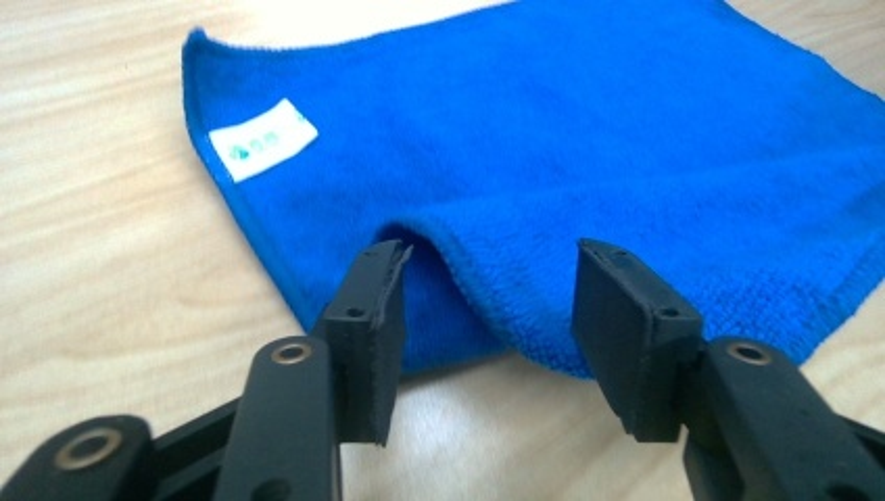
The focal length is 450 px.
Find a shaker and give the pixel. No shaker visible
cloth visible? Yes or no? Yes
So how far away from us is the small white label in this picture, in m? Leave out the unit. 0.166
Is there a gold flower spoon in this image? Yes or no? No
